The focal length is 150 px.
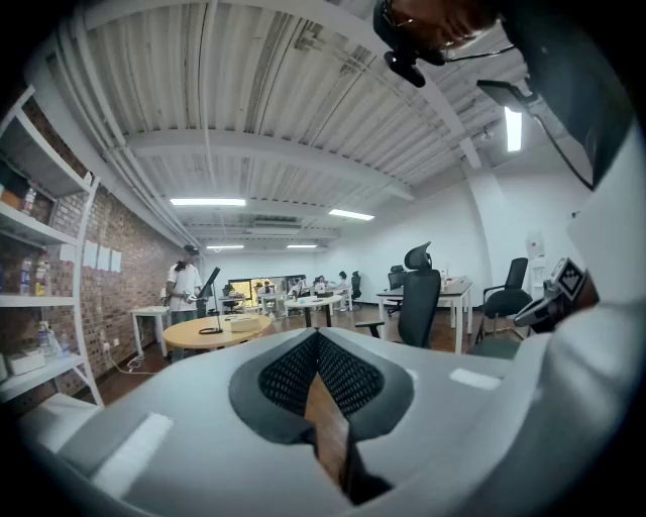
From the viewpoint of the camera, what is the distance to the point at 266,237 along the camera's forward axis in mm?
4301

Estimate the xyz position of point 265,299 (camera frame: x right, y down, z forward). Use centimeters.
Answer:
(-156.1, 121.5, 413.5)

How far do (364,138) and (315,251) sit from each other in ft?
12.01

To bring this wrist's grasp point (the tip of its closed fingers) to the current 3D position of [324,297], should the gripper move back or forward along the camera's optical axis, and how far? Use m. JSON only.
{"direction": "forward", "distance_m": 2.041}

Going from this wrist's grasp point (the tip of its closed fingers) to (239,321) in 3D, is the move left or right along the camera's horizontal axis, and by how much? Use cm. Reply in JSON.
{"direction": "left", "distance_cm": 53.8}

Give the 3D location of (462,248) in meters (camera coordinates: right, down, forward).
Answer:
(2.521, -0.142, 2.131)

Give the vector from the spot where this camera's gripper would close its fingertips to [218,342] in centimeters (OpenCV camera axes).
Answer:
(-54.7, 40.2, 54.6)

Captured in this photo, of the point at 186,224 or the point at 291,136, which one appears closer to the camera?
the point at 291,136

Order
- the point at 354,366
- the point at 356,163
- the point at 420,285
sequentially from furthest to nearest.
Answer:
the point at 356,163 > the point at 420,285 > the point at 354,366

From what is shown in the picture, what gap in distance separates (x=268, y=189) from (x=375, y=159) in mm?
1914

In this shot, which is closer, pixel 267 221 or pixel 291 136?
pixel 291 136

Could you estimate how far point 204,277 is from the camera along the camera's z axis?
3741mm

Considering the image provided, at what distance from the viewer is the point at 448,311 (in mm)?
2288

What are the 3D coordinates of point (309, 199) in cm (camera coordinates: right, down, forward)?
(-24.0, -122.4, 311.9)

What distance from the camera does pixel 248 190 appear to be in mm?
2506

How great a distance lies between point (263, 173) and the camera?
2183mm

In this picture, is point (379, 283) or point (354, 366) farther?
point (379, 283)

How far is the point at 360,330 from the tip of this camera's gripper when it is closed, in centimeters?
262.8

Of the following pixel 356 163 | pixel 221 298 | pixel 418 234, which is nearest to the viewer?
pixel 356 163

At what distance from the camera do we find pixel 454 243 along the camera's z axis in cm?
224.3

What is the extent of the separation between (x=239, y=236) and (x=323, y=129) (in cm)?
341.8

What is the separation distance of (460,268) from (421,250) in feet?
7.67

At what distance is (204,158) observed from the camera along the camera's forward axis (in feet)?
4.97

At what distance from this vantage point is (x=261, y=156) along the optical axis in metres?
1.47

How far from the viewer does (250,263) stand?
170.73 inches

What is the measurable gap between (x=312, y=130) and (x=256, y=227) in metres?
2.61

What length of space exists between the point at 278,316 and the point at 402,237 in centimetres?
377.4
